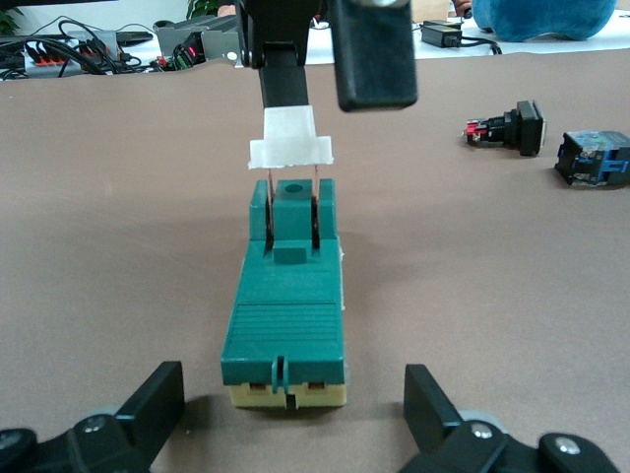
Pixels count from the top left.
Need depth of point column 455, row 73 from the camera.
(A) 27.8 centimetres
(B) 116.4 centimetres
(C) 56.9 centimetres

C

How far does the camera sit from point column 22, row 204?
(A) 16.8 centimetres
(B) 29.3 centimetres

B

Point column 244, row 296: less than 10 centimetres from camera?
(A) Yes
(B) No

B

depth of point column 556, row 405
(A) 7.6 centimetres
(B) 51.9 centimetres
(C) 14.5 centimetres
(D) 27.4 centimetres

C

depth from camera for point column 398, row 240
(A) 23.4 centimetres
(B) 15.5 centimetres

A

Estimate the distance between the camera and point column 259, row 311.
(A) 14.7 centimetres
(B) 6.8 centimetres
(C) 31.9 centimetres

A

Depth estimate for point column 549, row 220, please.
(A) 24.6 centimetres
(B) 12.7 centimetres

A

